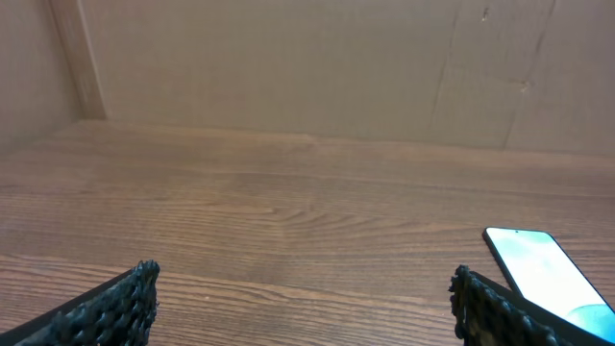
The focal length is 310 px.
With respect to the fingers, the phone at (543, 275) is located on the right.
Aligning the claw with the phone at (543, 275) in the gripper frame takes 23.7 centimeters to the right and 15.6 centimeters down.
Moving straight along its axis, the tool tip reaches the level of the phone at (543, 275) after 16.4 centimeters.
